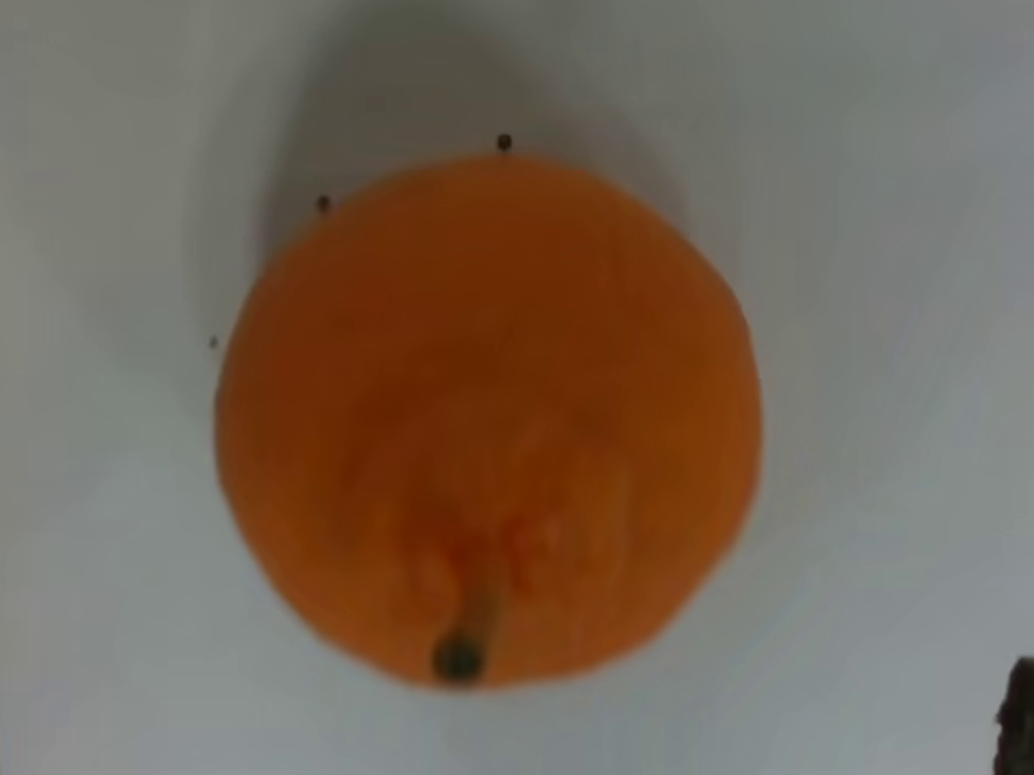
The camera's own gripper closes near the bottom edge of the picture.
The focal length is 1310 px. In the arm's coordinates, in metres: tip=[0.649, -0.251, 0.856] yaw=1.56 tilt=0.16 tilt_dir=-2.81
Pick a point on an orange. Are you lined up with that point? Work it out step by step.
Orange: pixel (490, 419)
Where the gripper would land: (497, 578)
Gap right in the image ≈ -0.001 m
Gap up in the image ≈ 0.019 m
Image right, in the arm's axes = (cos(yaw), sin(yaw)) = (cos(1.56), sin(1.56)) = (0.011, 1.000)
Image up, in the arm's axes = (-sin(yaw), cos(yaw)) = (-1.000, 0.011)
Move = gap right · image right + gap up · image up = -0.001 · (0.011, 1.000) + 0.019 · (-1.000, 0.011) = (-0.019, -0.001) m
New position = tip + move = (0.649, -0.251) + (-0.019, -0.001) = (0.630, -0.252) m
Distance to move = √((-0.019)² + (-0.001)²) = 0.019 m
Lined up (within 0.02 m)? 0.019 < 0.02, so yes
